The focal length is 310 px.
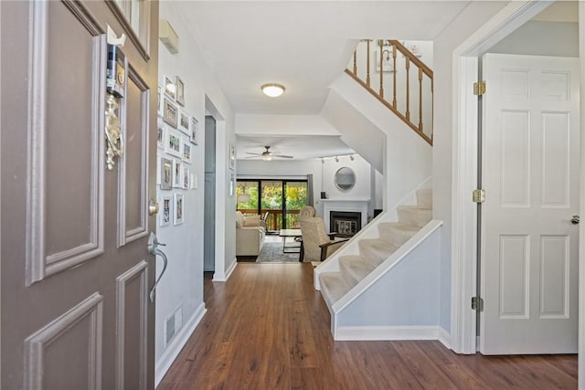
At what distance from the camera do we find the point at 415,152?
364 centimetres

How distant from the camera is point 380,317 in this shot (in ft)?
7.80

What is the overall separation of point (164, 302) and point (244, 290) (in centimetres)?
175

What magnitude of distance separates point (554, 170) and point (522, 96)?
55cm

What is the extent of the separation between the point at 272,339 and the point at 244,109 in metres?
3.33

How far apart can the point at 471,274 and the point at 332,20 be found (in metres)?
2.06

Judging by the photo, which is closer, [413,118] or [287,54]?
[287,54]

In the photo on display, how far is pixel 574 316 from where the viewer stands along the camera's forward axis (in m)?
2.10

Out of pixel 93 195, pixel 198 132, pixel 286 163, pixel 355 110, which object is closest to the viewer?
pixel 93 195

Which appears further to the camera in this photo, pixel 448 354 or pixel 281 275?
pixel 281 275

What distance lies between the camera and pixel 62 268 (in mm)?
600

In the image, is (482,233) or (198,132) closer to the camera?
(482,233)

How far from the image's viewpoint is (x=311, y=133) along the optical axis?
16.2 feet

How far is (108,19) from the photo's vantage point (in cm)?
76

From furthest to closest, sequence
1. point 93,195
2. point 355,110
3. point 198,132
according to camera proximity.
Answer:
point 355,110, point 198,132, point 93,195

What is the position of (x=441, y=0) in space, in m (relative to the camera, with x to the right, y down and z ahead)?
(0.98, -1.28, 2.03)

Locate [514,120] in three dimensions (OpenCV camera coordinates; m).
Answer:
(1.50, -0.51, 2.09)

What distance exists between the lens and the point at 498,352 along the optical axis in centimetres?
210

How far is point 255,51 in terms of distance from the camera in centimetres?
277

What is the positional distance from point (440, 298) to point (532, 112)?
4.78 ft

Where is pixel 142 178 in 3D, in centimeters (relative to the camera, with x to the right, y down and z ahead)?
(-50, -5, 102)

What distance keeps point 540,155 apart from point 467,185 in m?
0.52

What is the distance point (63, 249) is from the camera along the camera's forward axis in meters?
0.61
